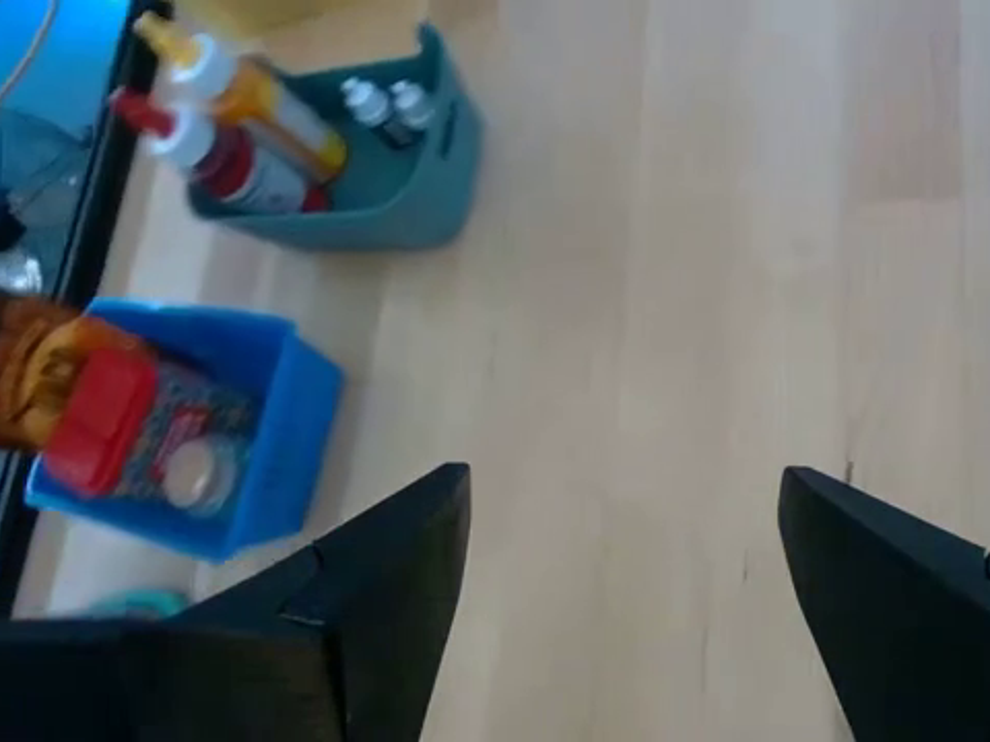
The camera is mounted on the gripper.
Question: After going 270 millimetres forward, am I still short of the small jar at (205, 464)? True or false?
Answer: False

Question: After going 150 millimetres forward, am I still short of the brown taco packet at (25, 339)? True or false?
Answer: True

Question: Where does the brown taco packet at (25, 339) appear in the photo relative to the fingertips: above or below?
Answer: The brown taco packet at (25, 339) appears above the fingertips in the photo.

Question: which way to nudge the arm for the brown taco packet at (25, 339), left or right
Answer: I'm going with left.

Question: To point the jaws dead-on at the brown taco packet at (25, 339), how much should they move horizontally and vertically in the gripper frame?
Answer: Go 263 millimetres to the left and 34 millimetres down.

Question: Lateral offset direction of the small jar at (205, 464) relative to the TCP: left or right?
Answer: Left for the small jar at (205, 464).

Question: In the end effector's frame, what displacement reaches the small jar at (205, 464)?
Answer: The TCP reaches the small jar at (205, 464) after a tool-frame translation of 173 millimetres to the left, 86 millimetres down and 174 millimetres forward.

